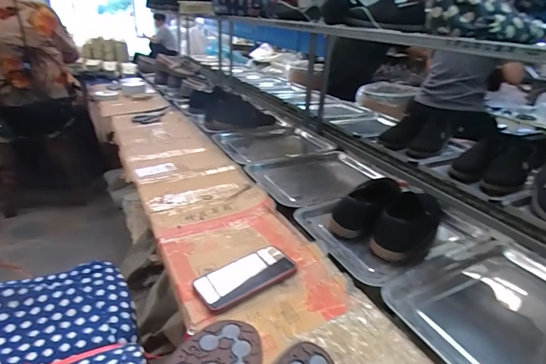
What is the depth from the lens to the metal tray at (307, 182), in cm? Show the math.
Opposite edges: (266, 192), (386, 173)
Physical size across the line of sight ≈ 34.6 cm
Size in the image = √((386 - 266)² + (192 - 173)²) = 121 px
Focal length ≈ 340 px
Distance from the camera = focal length × physical size / size in the image = 340 × 34.6 / 121 = 97.2 cm
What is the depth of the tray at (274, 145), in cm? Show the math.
Opposite edges: (222, 150), (329, 141)
Physical size across the line of sight ≈ 36.4 cm
Size in the image = √((329 - 222)² + (150 - 141)²) = 107 px
Distance from the camera = focal length × physical size / size in the image = 340 × 36.4 / 107 = 115.7 cm
